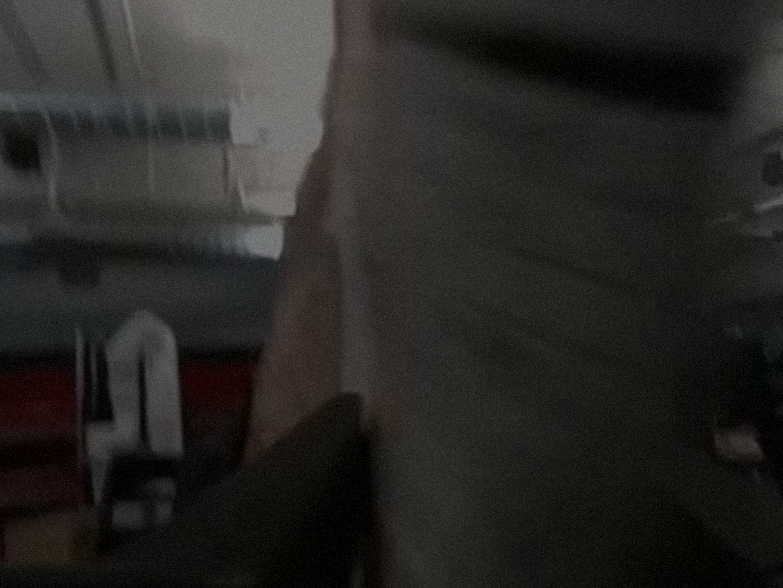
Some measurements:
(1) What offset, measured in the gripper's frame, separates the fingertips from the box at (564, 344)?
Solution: Right 0.7 cm; up 2.4 cm; back 2.3 cm
